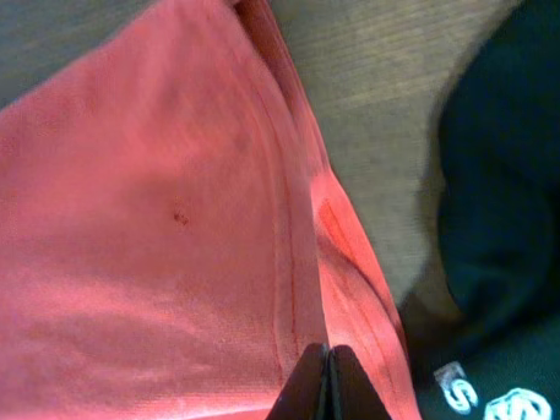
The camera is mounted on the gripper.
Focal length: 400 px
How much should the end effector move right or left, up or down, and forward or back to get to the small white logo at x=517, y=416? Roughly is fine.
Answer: Right: 70 millimeters, then down: 56 millimeters, then forward: 31 millimeters.
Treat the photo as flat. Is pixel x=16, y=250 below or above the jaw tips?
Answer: Above.
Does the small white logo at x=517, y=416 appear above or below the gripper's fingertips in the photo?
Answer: Below.
